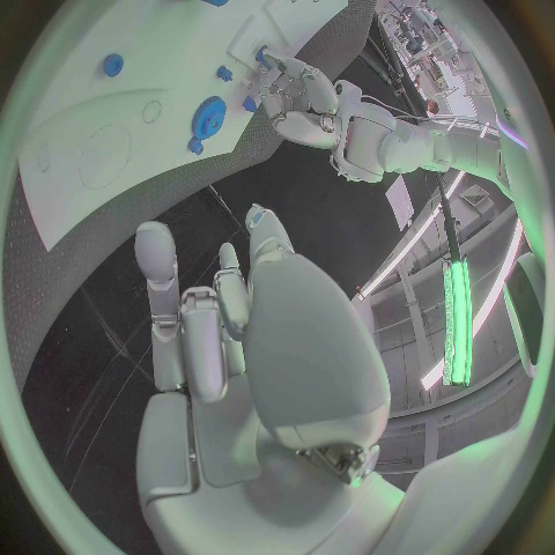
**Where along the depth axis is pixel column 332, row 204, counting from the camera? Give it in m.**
The camera is 0.971m from pixel column 332, row 204.

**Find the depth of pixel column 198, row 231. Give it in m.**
0.773m.

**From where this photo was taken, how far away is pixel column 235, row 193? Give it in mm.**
About 958mm.

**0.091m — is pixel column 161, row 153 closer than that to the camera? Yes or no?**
No.

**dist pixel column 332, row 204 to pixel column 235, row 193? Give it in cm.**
The distance is about 65.5cm.

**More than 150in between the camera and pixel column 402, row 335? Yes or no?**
No.

